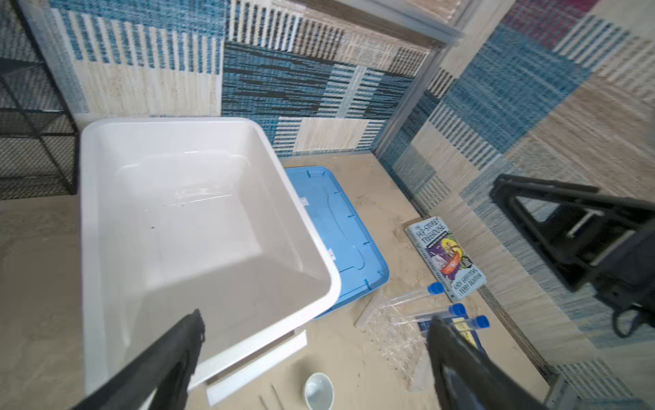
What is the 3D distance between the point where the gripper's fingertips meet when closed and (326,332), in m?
0.360

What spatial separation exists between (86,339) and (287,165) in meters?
0.513

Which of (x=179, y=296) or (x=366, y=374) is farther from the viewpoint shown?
(x=366, y=374)

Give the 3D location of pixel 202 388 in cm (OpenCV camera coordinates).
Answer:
(-15.1, 24.2, 31.1)

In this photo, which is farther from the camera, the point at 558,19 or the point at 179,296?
the point at 558,19

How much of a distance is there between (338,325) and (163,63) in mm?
531

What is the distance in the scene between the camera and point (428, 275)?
573 mm

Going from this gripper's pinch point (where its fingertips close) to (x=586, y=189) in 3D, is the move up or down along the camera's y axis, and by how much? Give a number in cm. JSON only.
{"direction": "up", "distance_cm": 5.6}

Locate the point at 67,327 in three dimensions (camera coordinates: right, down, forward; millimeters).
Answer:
(-323, 159, 300)

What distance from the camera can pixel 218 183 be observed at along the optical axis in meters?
0.467

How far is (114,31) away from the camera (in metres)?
0.337

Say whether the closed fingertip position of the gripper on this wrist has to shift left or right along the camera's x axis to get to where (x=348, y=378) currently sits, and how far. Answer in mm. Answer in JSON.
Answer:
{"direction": "right", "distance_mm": 58}

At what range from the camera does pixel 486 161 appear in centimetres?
59.2

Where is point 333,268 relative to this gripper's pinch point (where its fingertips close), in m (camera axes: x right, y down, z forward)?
(0.025, 0.032, 0.195)

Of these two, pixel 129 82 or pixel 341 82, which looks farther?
pixel 341 82

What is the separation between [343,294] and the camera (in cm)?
45.1

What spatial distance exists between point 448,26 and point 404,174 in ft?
1.324

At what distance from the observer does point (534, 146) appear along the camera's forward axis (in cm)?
51.0

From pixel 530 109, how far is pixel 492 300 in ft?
1.489

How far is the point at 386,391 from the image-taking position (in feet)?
1.262

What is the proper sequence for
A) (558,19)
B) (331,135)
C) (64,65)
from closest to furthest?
(64,65)
(558,19)
(331,135)

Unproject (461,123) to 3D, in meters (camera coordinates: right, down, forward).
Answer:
(0.404, -0.191, 0.630)

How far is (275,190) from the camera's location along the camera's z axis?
0.368 m

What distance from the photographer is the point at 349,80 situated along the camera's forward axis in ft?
1.955

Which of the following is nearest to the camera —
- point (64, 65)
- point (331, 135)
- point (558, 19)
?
point (64, 65)

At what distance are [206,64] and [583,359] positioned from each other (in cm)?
95.8

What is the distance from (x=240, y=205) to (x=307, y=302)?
0.945ft
